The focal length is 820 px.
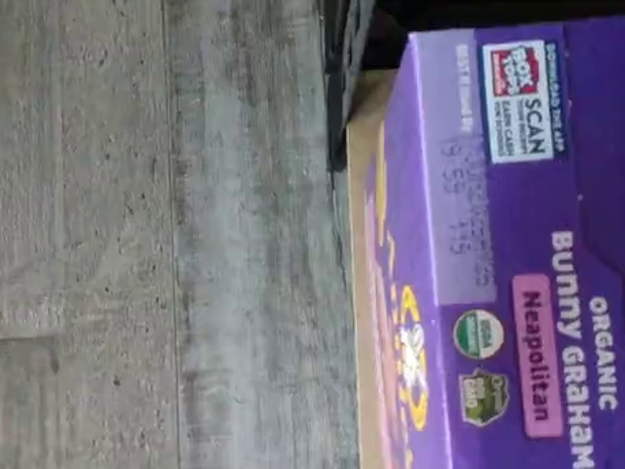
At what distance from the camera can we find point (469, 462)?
0.529ft

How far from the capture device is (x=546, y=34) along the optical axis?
17.0cm

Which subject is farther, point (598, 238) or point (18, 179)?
point (18, 179)

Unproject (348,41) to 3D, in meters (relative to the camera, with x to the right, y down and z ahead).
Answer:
(0.014, -0.076, 0.327)

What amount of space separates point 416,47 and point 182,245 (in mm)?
284

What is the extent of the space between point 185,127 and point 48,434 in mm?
174

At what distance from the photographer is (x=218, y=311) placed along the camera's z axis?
0.433 m

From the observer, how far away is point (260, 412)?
42.8 centimetres

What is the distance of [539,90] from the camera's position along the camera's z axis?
0.169 m

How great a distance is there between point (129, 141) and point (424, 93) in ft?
0.982

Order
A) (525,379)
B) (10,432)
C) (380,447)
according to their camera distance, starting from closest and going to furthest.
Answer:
(525,379), (380,447), (10,432)

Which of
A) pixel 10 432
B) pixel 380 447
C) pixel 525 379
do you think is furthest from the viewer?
pixel 10 432

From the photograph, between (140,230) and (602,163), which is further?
(140,230)

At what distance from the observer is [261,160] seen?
445 millimetres

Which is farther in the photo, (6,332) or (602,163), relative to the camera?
(6,332)

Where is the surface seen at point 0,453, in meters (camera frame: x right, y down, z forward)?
(-0.158, 0.111, 0.419)

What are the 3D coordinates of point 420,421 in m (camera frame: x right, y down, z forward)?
(0.025, 0.043, 0.190)

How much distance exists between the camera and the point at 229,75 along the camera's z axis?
1.478 feet

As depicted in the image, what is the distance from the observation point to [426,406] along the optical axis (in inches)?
7.09

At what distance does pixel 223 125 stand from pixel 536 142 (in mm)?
297

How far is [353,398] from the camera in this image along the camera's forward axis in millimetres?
431

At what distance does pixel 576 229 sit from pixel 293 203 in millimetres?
285

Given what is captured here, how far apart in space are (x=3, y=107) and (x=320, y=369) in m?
0.219
